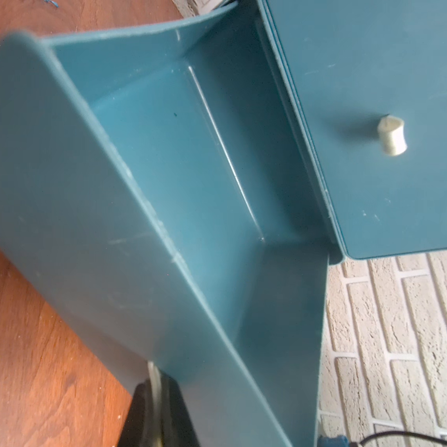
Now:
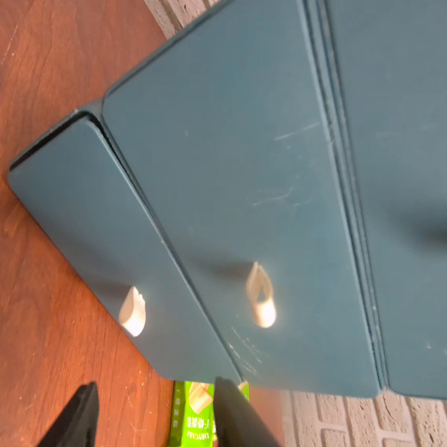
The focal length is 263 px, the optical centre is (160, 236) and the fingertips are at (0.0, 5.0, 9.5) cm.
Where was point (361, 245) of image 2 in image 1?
[310, 145]
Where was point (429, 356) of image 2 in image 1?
[367, 222]
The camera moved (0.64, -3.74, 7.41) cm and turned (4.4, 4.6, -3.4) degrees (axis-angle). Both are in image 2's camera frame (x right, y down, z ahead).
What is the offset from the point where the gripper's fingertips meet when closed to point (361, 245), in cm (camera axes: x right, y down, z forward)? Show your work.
In image 1: (310, 145)
Lens distortion: small
With the camera's turn undone = (310, 145) rotated by (-4.4, -4.6, 3.4) degrees = (285, 178)
Disparity in x = 285 - 361 = -76 px
Pixels from centre = 285 - 160 = 125 px
Depth = (focal length * move right - pixels from centre * move ahead) / disparity = (263 * 0.64 - 125 * 7.41) / (-76) = (168.32 - 926.25) / (-76) = -757.93 / (-76) = 10.0 cm
Right of the camera = (x - centre x) * depth / focal length = (361 - 160) * 10.0 / 263 = 7.6 cm
Down from the camera = (y - centre y) * depth / focal length = (245 - 236) * 10.0 / 263 = 0.3 cm
From the fingertips = (right, down, depth) - fingertips = (7.6, 0.3, 10.0) - (0.0, 5.0, 9.5) = (7.6, -4.7, 0.5) cm
Between the fingers? no
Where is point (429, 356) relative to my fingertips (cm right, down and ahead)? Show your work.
In image 1: (367, 222)
Lens distortion: small, but non-square pixels can throw off triangulation
Depth ~ 11.6 cm
Right of the camera ~ 12.0 cm
Down from the camera ~ 5.0 cm
From the fingertips = (right, down, depth) - fingertips = (12.0, 5.0, 11.6) - (0.0, 5.0, 9.5) = (12.0, 0.0, 2.1) cm
Between the fingers? no
